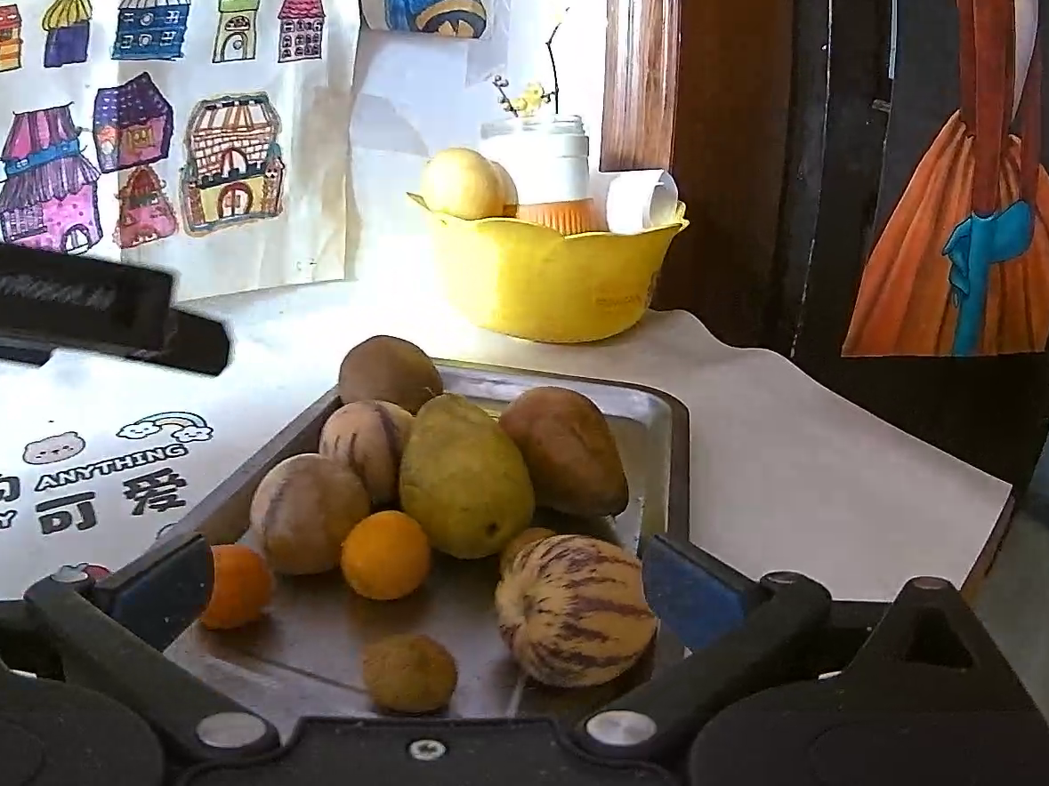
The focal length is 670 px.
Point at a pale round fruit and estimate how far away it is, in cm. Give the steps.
Location: (463, 181)
Endpoints: (422, 180), (502, 187)
Size in pixels = √((502 - 422)² + (187 - 180)²) = 80 px
Real size ≈ 5.4 cm
Depth = focal length · real size / size in pixels = 670 · 5.4 / 80 = 45.2 cm
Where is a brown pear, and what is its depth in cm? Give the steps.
Location: (568, 446)
Endpoints: (537, 387), (599, 520)
Size in pixels = √((599 - 537)² + (520 - 387)²) = 147 px
Real size ≈ 6.5 cm
Depth = focal length · real size / size in pixels = 670 · 6.5 / 147 = 29.6 cm
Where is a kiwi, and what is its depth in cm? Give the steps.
Location: (390, 372)
Endpoints: (340, 366), (441, 379)
Size in pixels = √((441 - 340)² + (379 - 366)²) = 102 px
Real size ≈ 5.6 cm
Depth = focal length · real size / size in pixels = 670 · 5.6 / 102 = 36.8 cm
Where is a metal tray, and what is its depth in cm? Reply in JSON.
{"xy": [661, 424], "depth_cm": 35.4}
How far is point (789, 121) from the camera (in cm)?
59.9
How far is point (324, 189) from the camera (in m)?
0.509
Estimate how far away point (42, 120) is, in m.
0.372
